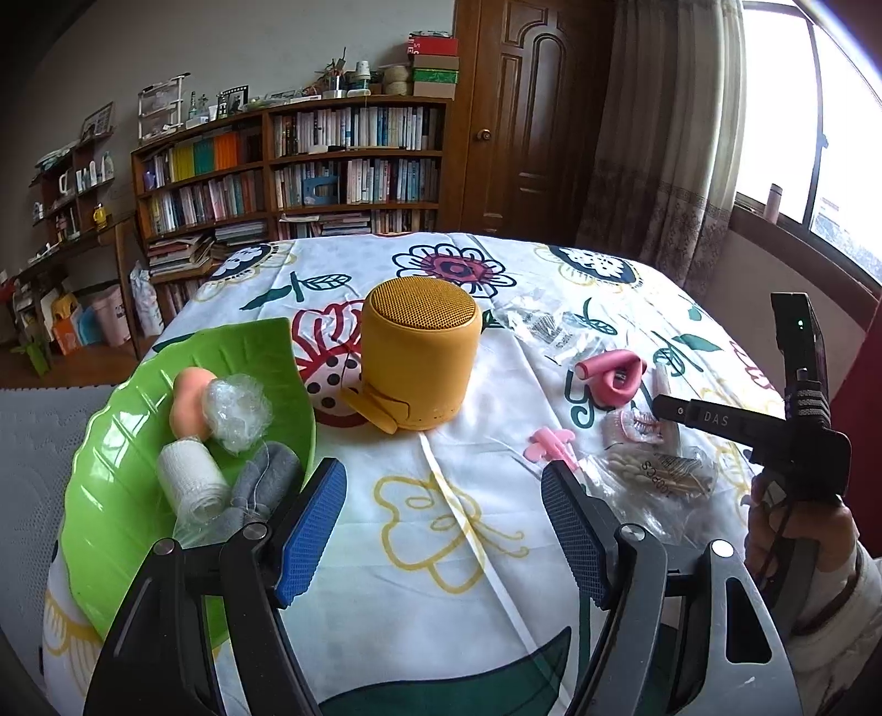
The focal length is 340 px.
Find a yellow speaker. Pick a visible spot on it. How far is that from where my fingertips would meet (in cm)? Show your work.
Where the fingertips would meet: at (441, 461), depth ≈ 13.1 cm
Yellow speaker: at (419, 353), depth ≈ 17.4 cm
Ahead = object depth - fingertip depth = 17.4 - 13.1 = 4.3 cm
Right of the fingertips ≈ -1.1 cm
Down from the fingertips ≈ -4.5 cm
Straight-line distance = sqrt(ahead^2 + right^2 + down^2) = sqrt(4.3^2 + (-1.1)^2 + (-4.5)^2) = 6.3 cm
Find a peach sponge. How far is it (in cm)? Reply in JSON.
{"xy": [188, 397], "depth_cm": 17.5}
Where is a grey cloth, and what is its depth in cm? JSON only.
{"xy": [259, 485], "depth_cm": 14.1}
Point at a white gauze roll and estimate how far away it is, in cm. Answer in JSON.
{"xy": [191, 485], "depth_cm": 13.0}
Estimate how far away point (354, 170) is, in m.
1.290
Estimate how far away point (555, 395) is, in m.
0.259
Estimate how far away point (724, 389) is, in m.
0.286
